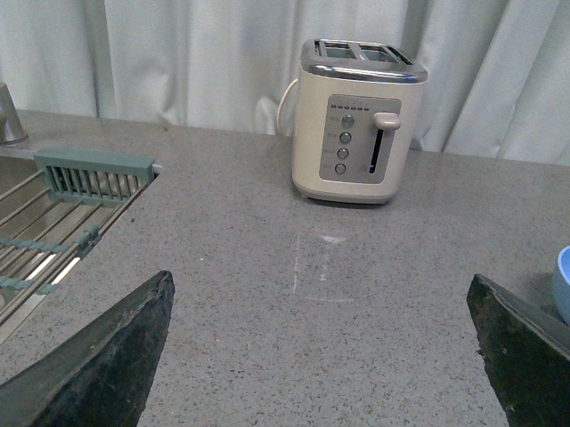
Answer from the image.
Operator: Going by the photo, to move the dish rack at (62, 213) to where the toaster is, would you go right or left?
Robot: right
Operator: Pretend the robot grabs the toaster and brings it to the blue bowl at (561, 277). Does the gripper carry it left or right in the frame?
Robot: right
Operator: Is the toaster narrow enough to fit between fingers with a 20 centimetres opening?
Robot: yes
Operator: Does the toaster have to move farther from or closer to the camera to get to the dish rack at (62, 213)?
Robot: farther
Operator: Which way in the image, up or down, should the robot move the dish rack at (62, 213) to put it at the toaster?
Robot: up
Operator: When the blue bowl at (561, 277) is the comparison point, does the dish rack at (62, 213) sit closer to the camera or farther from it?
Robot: farther
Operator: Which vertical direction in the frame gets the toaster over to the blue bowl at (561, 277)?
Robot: down
